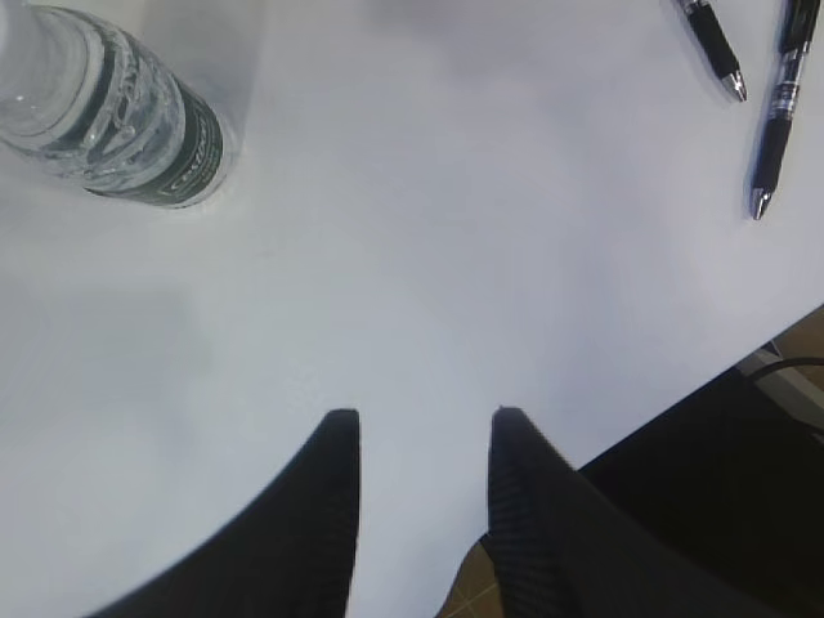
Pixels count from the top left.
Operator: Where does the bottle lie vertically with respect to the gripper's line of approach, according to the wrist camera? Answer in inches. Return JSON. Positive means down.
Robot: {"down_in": -2.0}
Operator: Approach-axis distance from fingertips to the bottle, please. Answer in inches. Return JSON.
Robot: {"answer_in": 4.6}
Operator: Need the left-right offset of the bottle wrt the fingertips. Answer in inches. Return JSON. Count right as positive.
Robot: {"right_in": -4.3}
